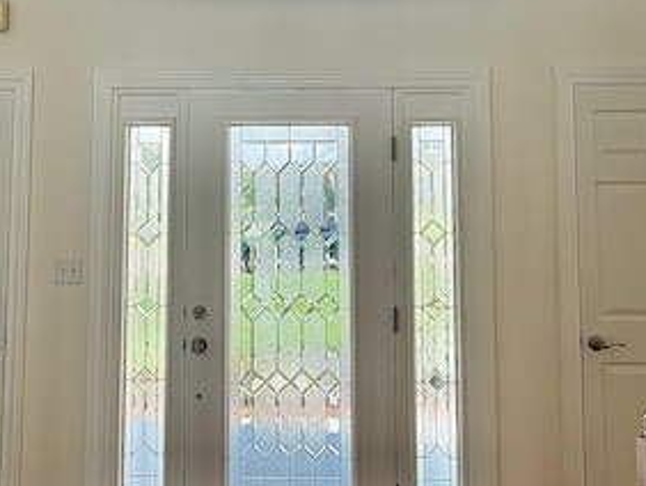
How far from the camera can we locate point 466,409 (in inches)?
141

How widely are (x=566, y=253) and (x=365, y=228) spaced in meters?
0.92

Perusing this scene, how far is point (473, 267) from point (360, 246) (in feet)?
1.69

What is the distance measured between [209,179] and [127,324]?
0.76 meters

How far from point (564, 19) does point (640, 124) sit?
1.95 feet

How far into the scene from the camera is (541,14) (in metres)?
3.51

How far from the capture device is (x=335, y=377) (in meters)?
3.60

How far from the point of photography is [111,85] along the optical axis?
3448mm

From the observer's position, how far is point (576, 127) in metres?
3.54

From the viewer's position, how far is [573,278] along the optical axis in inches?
140

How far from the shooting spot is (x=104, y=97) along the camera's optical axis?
345cm

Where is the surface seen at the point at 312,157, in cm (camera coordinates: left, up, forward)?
(5, 41, 355)

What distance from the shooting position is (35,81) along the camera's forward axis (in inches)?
136

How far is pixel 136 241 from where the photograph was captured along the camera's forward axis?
139 inches

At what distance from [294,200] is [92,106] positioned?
104 centimetres

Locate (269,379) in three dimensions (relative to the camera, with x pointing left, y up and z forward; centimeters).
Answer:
(25, -60, 359)

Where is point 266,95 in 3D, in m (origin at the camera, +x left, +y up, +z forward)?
(0.26, 0.69, 3.49)

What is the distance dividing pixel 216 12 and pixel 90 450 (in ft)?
6.80
